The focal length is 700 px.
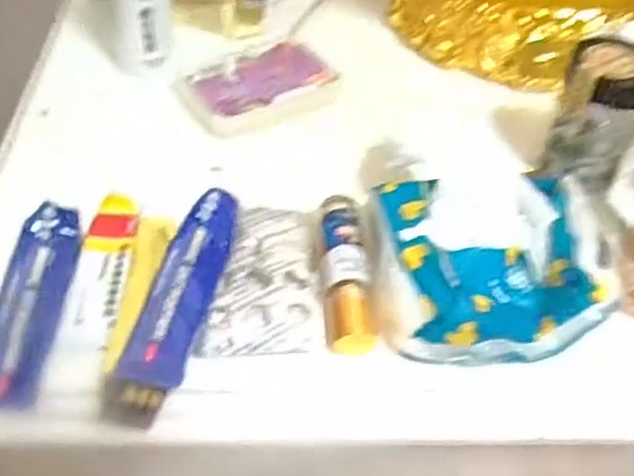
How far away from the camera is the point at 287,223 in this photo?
0.362 meters

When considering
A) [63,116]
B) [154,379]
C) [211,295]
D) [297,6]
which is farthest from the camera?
[297,6]

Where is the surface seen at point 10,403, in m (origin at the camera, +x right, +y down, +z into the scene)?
(-0.125, 0.068, 0.290)

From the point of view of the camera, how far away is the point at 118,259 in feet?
1.101

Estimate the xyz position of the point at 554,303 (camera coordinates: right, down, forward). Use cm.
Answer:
(10.7, 3.0, 31.4)

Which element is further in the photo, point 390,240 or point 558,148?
point 558,148

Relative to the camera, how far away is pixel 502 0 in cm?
44.9

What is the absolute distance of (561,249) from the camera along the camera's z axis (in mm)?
311

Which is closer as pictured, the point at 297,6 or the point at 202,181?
the point at 202,181

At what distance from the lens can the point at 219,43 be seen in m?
0.476

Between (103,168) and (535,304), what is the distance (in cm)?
23.2

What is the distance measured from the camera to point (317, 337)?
315 millimetres

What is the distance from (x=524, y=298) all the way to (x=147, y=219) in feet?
0.601

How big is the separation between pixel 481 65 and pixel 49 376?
32.0cm

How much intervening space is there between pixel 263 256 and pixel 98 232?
3.19 inches

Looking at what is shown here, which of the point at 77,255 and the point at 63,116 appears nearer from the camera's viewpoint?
the point at 77,255

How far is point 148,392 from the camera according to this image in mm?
288

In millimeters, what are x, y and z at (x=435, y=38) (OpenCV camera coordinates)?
(79, -132, 468)

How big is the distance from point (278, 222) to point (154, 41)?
0.489 ft

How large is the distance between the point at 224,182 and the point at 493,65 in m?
0.198

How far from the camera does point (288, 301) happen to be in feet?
1.065

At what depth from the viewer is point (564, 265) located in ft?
1.004

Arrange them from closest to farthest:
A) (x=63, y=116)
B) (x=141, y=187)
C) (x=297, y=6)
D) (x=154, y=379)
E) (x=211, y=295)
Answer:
(x=154, y=379) → (x=211, y=295) → (x=141, y=187) → (x=63, y=116) → (x=297, y=6)
